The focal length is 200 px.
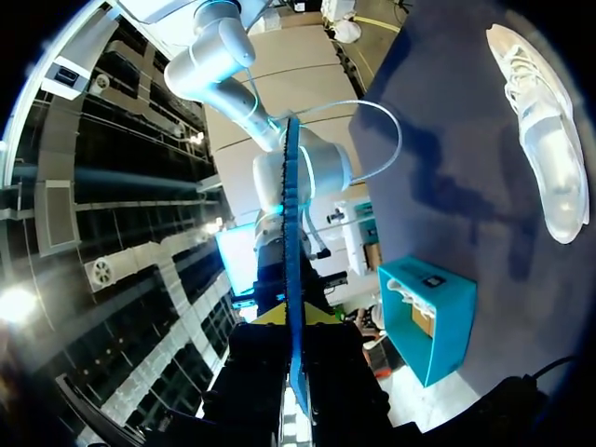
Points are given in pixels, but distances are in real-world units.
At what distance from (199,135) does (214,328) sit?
24.220 feet

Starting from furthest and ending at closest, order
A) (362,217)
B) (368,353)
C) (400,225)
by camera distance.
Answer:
1. (368,353)
2. (362,217)
3. (400,225)

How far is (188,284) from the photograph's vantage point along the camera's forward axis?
5.274 meters

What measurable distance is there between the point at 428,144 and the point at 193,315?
21.231 ft

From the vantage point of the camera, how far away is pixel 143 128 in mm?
4052

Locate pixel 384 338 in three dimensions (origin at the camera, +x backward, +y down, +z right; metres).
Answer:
(-1.913, 1.313, 1.048)

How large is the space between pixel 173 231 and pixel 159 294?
6.612 ft

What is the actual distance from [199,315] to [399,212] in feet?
21.175

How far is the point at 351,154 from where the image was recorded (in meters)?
2.063

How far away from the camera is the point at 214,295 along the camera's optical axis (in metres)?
6.381

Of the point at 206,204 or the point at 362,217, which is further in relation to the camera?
the point at 206,204

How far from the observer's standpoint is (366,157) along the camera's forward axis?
32.66 inches

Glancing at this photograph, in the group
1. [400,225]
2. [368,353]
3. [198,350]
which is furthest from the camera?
[198,350]

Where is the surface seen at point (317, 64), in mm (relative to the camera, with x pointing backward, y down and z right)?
(-1811, -2032, 260)

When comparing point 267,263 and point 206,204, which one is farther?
point 206,204

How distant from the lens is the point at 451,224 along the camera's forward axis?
38.3cm

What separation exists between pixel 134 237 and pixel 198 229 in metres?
2.814

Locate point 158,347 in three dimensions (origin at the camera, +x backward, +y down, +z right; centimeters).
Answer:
(-332.2, 297.3, -341.6)

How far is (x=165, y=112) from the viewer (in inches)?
187.30

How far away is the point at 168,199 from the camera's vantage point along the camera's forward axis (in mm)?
5183

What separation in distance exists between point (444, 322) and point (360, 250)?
1.630 m

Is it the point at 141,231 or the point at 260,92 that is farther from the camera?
the point at 141,231

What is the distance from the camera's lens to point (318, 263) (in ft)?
8.297
